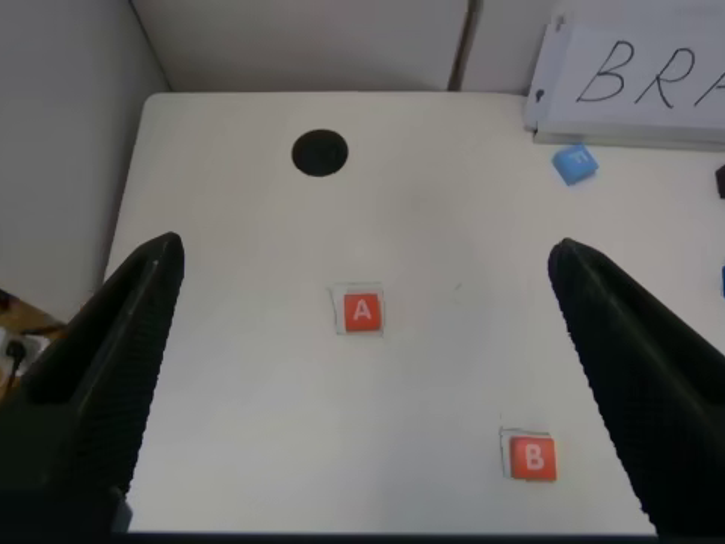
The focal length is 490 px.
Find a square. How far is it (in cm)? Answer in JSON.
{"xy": [533, 448], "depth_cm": 37.4}
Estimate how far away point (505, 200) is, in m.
0.473
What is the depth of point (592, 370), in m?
0.105
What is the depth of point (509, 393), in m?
0.404
